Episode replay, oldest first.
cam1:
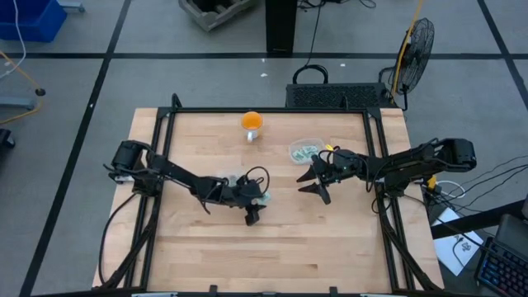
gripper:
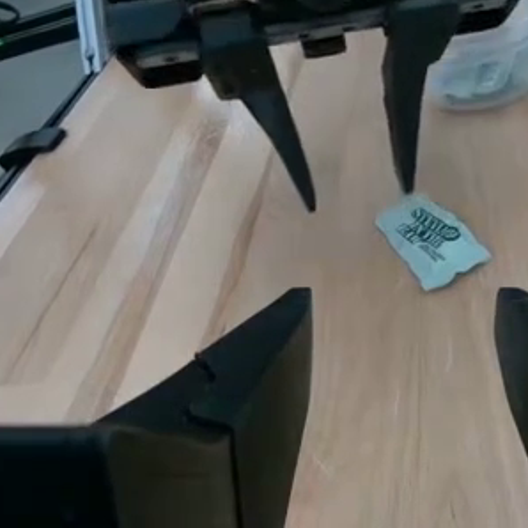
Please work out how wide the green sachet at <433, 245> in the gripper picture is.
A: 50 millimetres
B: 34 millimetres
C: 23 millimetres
B: 34 millimetres
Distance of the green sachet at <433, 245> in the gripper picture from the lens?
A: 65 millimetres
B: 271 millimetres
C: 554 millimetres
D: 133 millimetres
B: 271 millimetres
